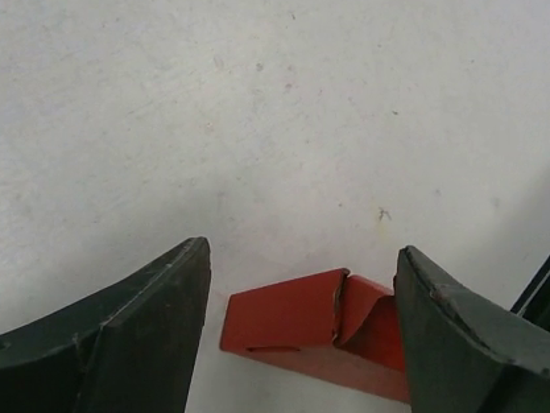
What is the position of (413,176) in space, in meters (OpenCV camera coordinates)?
(0.080, -0.018, 0.295)

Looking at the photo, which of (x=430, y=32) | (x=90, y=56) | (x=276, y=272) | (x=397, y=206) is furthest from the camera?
(x=430, y=32)

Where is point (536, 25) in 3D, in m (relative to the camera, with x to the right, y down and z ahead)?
(0.202, -0.140, 0.381)

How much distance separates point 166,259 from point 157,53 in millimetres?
132

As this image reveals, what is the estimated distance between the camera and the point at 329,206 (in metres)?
0.263

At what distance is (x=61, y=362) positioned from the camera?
7.0 cm

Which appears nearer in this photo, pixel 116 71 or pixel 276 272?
pixel 116 71

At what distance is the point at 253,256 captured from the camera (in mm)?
239

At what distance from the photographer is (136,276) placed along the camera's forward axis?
0.379ft

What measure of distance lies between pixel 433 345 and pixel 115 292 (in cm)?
6.3

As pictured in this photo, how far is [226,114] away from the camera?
24.2 cm

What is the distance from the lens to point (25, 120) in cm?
20.1

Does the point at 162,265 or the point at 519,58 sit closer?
the point at 162,265

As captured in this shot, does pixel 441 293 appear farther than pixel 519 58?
No

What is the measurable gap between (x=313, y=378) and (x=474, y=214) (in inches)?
5.83

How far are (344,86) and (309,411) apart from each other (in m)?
0.166

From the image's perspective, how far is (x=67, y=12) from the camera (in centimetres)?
21.4

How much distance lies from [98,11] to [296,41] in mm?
97

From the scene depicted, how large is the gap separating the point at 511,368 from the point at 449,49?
30.4cm

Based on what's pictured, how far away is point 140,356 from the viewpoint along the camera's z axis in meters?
0.098

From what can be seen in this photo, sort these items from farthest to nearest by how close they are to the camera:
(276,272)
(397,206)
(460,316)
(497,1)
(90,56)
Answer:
(497,1) → (397,206) → (276,272) → (90,56) → (460,316)

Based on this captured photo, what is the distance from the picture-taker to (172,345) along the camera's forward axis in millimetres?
117

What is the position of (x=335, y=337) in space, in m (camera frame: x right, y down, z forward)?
(0.019, 0.040, 0.160)
